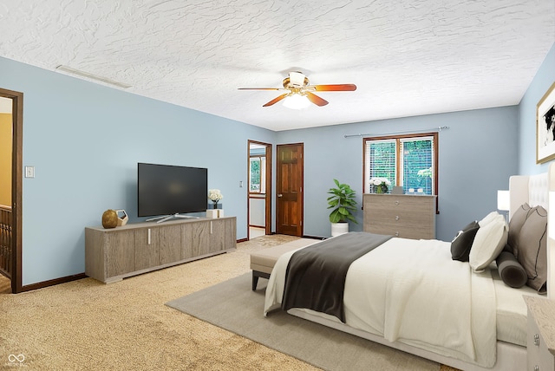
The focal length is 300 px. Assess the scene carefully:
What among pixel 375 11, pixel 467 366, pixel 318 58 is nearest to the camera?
pixel 467 366

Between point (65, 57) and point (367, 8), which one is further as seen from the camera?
point (65, 57)

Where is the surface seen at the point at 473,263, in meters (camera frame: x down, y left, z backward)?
(0.57, -1.45, -2.21)

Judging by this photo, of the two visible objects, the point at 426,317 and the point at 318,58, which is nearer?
the point at 426,317

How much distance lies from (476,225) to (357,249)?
102 centimetres

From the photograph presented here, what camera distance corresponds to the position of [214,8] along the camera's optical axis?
2.19 metres

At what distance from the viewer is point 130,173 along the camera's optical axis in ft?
14.0

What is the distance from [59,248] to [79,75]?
207cm

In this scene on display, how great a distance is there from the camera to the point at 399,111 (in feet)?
16.7

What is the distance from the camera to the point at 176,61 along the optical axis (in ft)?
10.3

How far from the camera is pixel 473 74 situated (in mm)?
3387

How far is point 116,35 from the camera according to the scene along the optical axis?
2592 mm

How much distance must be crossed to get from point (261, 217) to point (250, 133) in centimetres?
267

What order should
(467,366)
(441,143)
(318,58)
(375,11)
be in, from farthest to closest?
1. (441,143)
2. (318,58)
3. (375,11)
4. (467,366)

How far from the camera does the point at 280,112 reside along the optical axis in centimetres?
524

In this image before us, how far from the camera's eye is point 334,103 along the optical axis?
4.63 m

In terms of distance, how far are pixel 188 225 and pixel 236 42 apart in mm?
2734

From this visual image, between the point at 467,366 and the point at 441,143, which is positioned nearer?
the point at 467,366

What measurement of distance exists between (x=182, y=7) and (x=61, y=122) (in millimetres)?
2363

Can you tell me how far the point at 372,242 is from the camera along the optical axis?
319 cm

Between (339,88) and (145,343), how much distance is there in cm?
285

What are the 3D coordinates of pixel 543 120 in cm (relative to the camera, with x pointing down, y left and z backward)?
(-62, -251, -283)

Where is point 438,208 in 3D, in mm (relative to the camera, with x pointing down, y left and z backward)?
(397, -2779, -5176)
